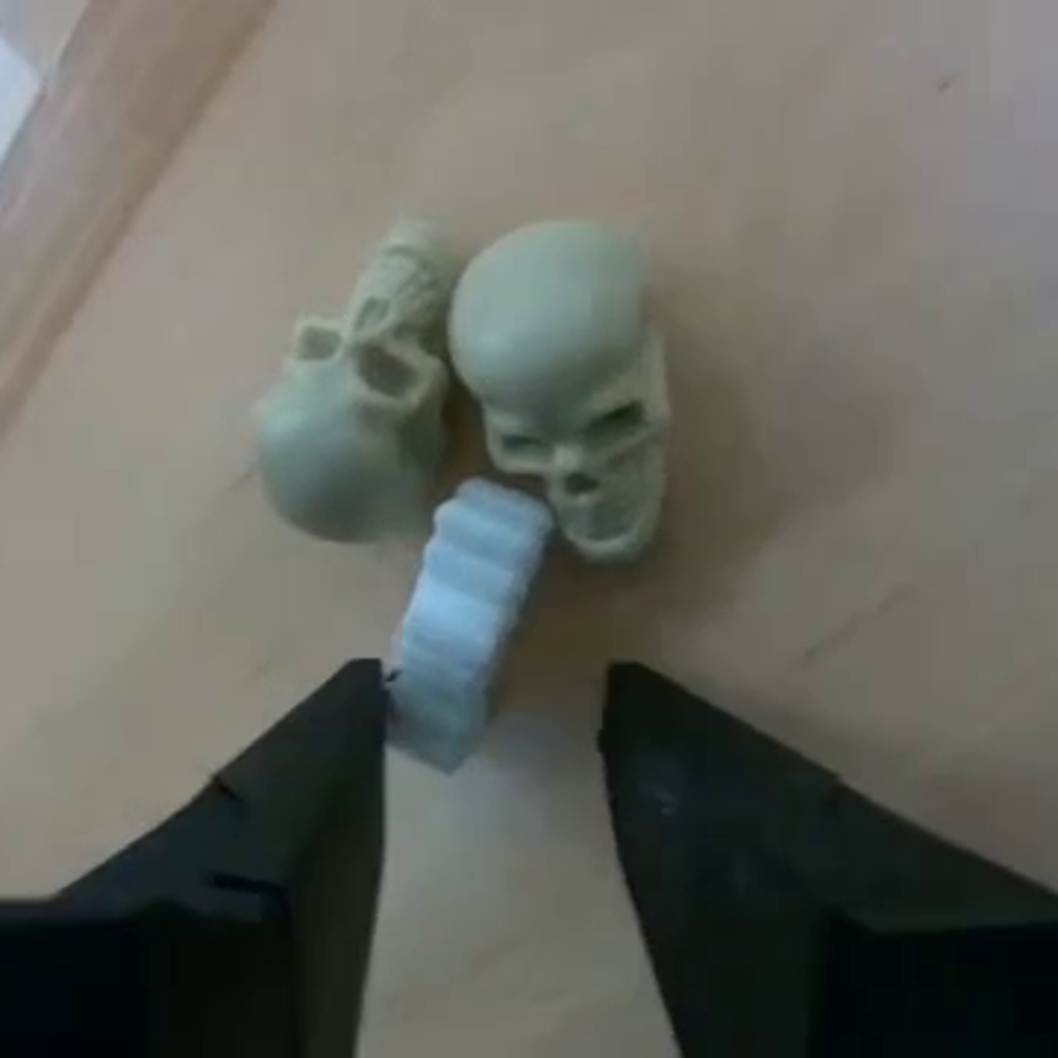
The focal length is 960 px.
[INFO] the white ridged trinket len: 0.03 meters.
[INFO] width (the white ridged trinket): 0.01 meters.
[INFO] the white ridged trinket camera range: 0.10 meters.
